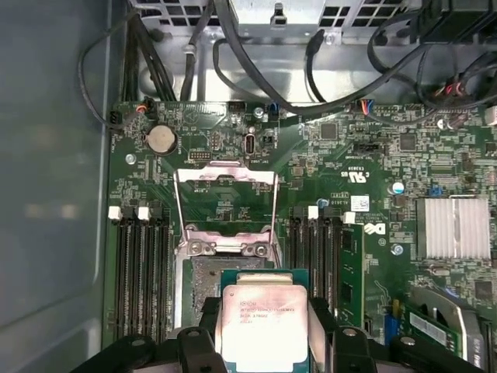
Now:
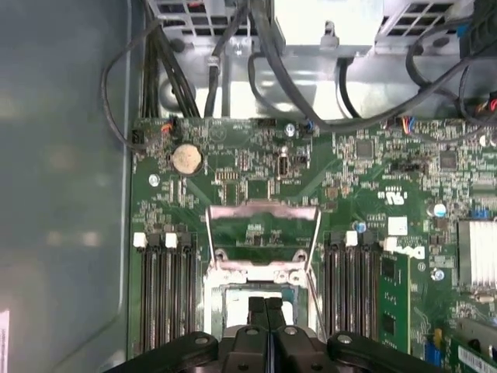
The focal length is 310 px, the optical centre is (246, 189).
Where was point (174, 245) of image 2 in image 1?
[146, 218]
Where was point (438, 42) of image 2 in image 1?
[401, 33]
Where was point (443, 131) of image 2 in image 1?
[403, 115]
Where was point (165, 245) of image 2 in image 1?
[137, 217]
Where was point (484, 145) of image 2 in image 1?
[441, 128]
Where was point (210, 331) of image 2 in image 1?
[180, 303]
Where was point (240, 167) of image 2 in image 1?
[211, 147]
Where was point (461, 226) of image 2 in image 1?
[419, 203]
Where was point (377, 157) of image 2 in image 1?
[340, 138]
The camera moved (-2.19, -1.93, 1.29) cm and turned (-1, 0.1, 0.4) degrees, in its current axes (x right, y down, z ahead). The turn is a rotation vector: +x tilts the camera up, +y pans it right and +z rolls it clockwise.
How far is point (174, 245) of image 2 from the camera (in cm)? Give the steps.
Match in image 1: (146, 218)
Lens distortion: small
Without the rotation = (146, 218) rotated by (1, -0.1, -0.4) degrees = (146, 213)
Parallax in y = 213 - 245 = -32 px
Pixels from centre = 213 - 189 = 24 px
Depth = (focal length * move down - pixels from centre * move ahead) / parallax = (310 * (-1.93) - 24 * 1.29) / (-32) = (-598.3 - 30.96) / (-32) = -629.26 / (-32) = 19.7 cm
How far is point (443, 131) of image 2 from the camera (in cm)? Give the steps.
Match in image 1: (403, 115)
Lens distortion: small
Without the rotation = (403, 115) rotated by (1, -0.1, -0.4) degrees = (402, 108)
Parallax in x = 402 - 443 = -41 px
Pixels from centre = 402 - 246 = 156 px
Depth = (focal length * move right - pixels from centre * move ahead) / parallax = (310 * (-2.19) - 156 * 1.29) / (-41) = (-678.9 - 201.24) / (-41) = -880.14 / (-41) = 21.5 cm
